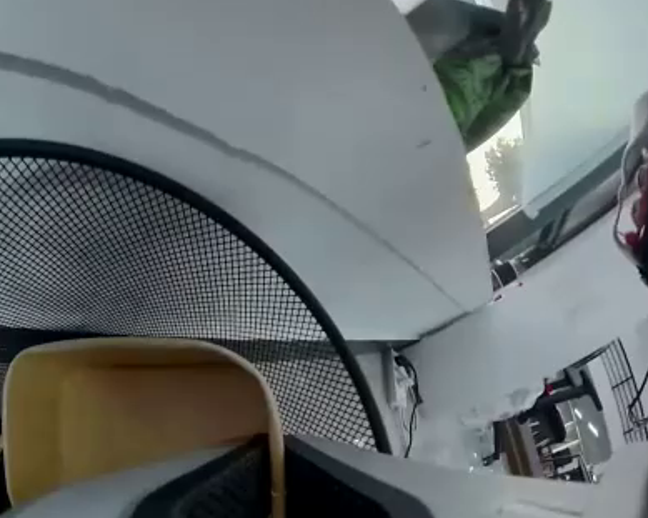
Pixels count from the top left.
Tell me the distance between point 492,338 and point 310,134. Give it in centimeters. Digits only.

85.0

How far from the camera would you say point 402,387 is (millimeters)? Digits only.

714

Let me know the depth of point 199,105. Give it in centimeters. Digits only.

16.2

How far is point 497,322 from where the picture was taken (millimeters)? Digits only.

751

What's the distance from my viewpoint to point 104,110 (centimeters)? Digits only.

13.1

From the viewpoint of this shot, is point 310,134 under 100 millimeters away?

No.

